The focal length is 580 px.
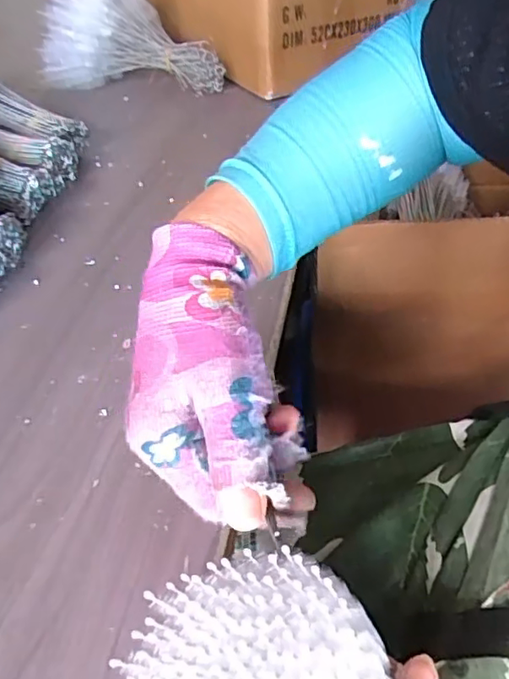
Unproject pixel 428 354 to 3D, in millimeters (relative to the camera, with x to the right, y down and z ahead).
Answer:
(213, 18, 699)

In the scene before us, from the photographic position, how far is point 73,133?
590 millimetres

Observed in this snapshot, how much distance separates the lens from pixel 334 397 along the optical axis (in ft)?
2.49

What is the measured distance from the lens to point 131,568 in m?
0.29

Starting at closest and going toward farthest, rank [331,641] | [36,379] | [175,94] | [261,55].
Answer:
[331,641] < [36,379] < [175,94] < [261,55]

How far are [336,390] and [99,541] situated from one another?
0.48m

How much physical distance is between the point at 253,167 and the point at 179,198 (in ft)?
0.95

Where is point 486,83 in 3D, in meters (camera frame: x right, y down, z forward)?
(0.108, -0.120, 0.260)

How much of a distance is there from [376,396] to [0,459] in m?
0.52

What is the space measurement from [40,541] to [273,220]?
0.659 ft

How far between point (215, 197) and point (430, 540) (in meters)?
0.25

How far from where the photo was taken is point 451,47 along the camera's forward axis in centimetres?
27.0

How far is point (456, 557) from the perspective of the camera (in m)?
0.35

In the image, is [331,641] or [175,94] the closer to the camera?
[331,641]

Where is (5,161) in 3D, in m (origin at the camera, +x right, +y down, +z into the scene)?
(-0.217, -0.156, 0.509)

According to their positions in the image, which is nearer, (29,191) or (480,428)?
(480,428)

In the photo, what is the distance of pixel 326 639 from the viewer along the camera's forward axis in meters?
0.21

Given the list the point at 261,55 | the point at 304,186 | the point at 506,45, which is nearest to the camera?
the point at 506,45

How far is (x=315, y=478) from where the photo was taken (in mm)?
411

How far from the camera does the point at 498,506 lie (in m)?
0.34

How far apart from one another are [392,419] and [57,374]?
0.51 m

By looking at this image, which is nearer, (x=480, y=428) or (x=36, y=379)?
(x=36, y=379)

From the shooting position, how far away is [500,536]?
317 mm
